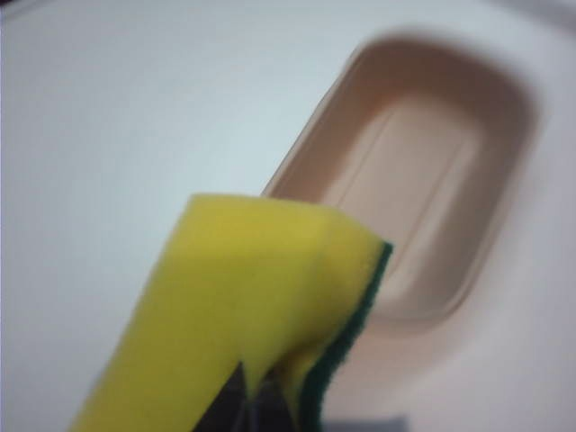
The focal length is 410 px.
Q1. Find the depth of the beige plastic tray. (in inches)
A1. Somewhere near 10.7 inches.

